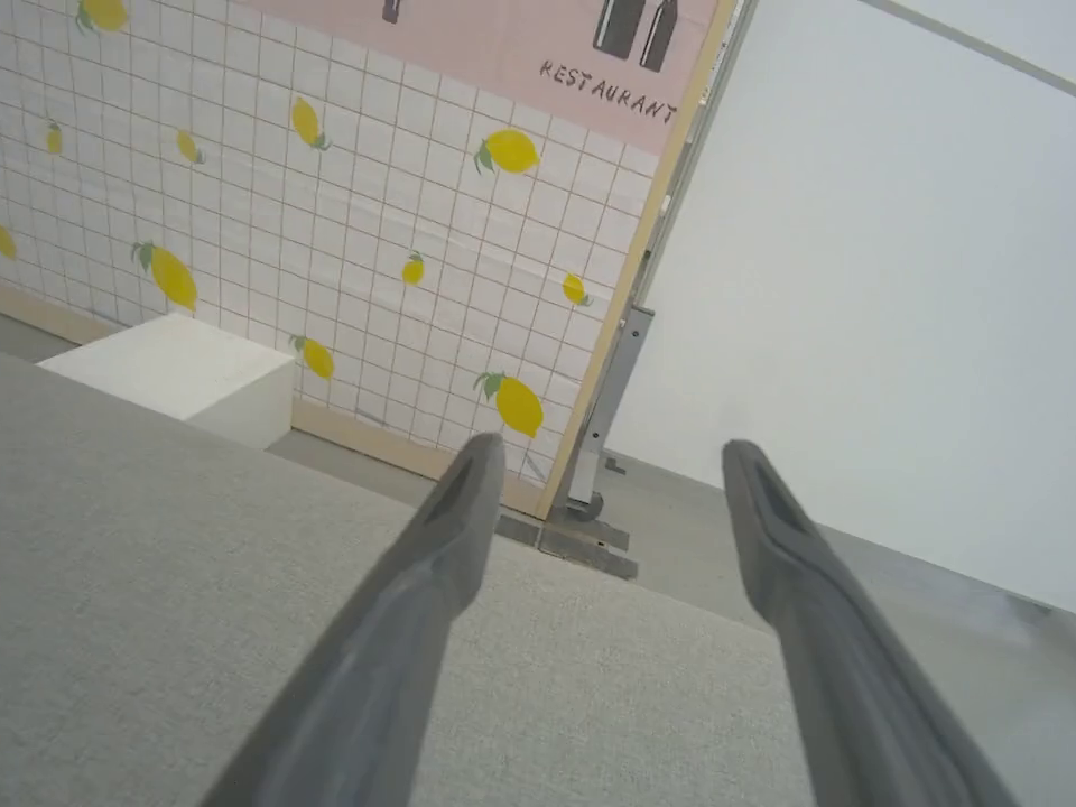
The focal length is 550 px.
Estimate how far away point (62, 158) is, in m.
0.80
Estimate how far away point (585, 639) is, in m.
0.35
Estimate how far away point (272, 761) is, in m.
0.04
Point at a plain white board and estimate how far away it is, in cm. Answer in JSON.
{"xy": [940, 337], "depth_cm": 90.8}
